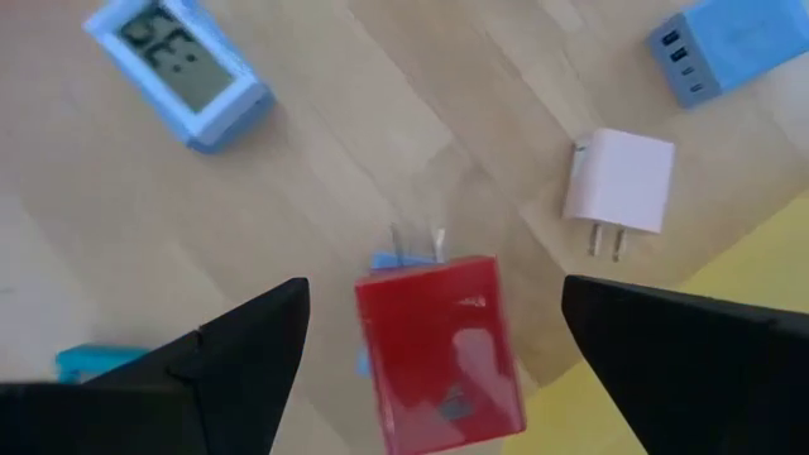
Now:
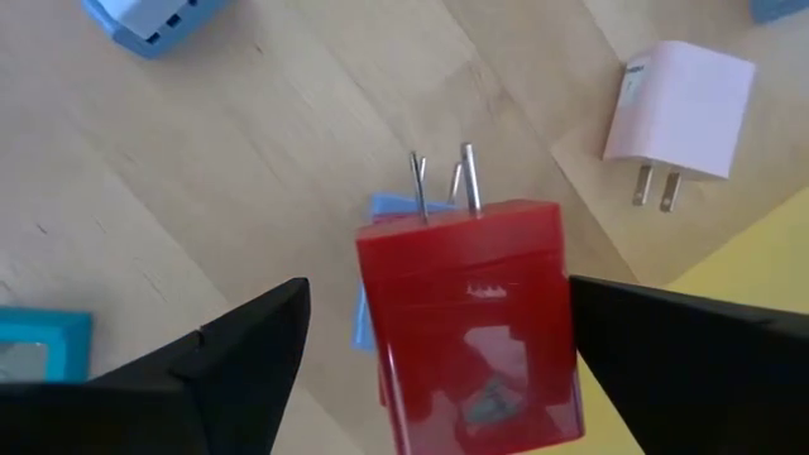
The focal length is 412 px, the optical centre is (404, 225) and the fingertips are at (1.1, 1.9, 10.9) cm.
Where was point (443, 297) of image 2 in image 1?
[418, 327]
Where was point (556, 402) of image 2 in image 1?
[503, 404]
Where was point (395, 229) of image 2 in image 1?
[381, 277]
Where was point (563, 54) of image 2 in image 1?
[524, 136]
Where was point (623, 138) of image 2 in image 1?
[574, 203]
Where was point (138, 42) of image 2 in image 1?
[204, 146]
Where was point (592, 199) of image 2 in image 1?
[555, 251]
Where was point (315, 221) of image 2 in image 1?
[327, 275]
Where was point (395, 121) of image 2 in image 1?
[391, 195]
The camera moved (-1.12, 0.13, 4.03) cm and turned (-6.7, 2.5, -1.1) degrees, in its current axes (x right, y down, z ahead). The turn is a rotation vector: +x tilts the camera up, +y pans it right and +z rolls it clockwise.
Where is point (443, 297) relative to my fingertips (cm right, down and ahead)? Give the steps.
In image 1: (418, 327)
Lens distortion: small
Without the rotation = (418, 327) rotated by (6.7, -2.5, 1.1) degrees = (398, 277)
Parallax in x = 398 − 443 = -45 px
Pixels from centre = 398 − 404 = -6 px
Depth = (focal length × move right − pixels from centre × move ahead) ÷ parallax = (412 × (-1.12) − (-6) × 4.03) ÷ (-45) = (-461.44 − (-24.18)) ÷ (-45) = -437.26 ÷ (-45) = 9.7 cm
Right of the camera = (x − centre x) × depth ÷ focal length = (443 − 404) × 9.7 ÷ 412 = 0.9 cm
Down from the camera = (y − centre y) × depth ÷ focal length = (297 − 225) × 9.7 ÷ 412 = 1.7 cm
Offset = (right, down, depth) − fingertips = (0.9, 1.7, 9.7) − (1.1, 1.9, 10.9) = (-0.2, -0.2, -1.2) cm
Is that point where the fingertips would close? yes
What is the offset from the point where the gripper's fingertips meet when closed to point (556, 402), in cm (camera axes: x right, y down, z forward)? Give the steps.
In image 1: (503, 404)
Lens distortion: small
Without the rotation = (503, 404) rotated by (6.7, -2.5, 1.1) degrees = (478, 350)
Parallax in x = 478 − 556 = -78 px
Pixels from centre = 478 − 404 = 74 px
Depth = (focal length × move right − pixels from centre × move ahead) ÷ parallax = (412 × (-1.12) − 74 × 4.03) ÷ (-78) = (-461.44 − 298.22) ÷ (-78) = -759.66 ÷ (-78) = 9.7 cm
Right of the camera = (x − centre x) × depth ÷ focal length = (556 − 404) × 9.7 ÷ 412 = 3.6 cm
Down from the camera = (y − centre y) × depth ÷ focal length = (402 − 225) × 9.7 ÷ 412 = 4.2 cm
Offset = (right, down, depth) − fingertips = (3.6, 4.2, 9.7) − (1.1, 1.9, 10.9) = (2.5, 2.3, -1.2) cm
Is that point where the fingertips would close? maybe
